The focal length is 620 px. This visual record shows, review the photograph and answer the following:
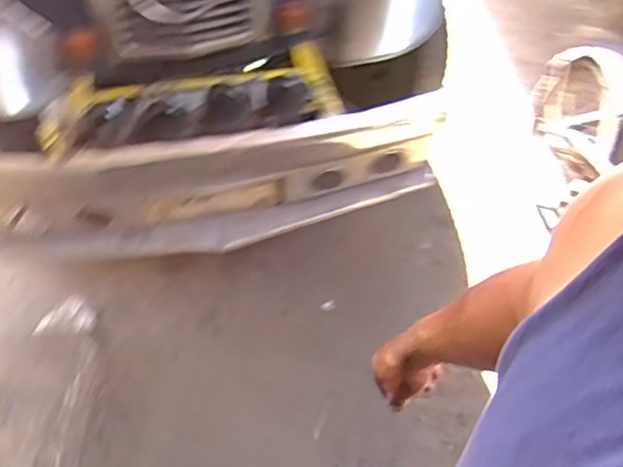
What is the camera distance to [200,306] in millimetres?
1873

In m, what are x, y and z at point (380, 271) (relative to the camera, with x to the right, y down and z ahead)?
(0.216, 0.121, 1.972)

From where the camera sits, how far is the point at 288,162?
5.681ft

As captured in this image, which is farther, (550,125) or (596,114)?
(550,125)

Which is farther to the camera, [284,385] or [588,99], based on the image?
[588,99]

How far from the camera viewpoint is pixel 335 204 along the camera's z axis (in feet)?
6.128

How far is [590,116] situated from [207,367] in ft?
4.292

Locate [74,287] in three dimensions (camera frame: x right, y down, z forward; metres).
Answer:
(-0.694, 0.157, 1.769)

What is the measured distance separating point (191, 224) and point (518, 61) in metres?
1.700

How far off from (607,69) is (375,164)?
732 millimetres

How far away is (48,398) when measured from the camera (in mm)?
1546

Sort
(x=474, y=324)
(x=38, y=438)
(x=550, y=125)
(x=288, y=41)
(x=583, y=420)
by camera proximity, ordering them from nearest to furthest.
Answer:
(x=583, y=420) < (x=474, y=324) < (x=38, y=438) < (x=288, y=41) < (x=550, y=125)

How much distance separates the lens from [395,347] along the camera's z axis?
0.755m

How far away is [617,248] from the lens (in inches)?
9.82

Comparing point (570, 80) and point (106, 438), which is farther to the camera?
point (570, 80)

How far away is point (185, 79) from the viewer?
1805 millimetres

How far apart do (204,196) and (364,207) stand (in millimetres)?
491

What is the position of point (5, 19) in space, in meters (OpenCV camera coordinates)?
(-0.797, -0.559, 1.563)

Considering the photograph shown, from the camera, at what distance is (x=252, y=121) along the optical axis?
162.6 centimetres

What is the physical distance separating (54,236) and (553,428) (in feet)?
5.367

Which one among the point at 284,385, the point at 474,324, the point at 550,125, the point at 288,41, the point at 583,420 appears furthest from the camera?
the point at 550,125

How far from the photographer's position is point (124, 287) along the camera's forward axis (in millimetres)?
1803

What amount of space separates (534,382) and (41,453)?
1.442m
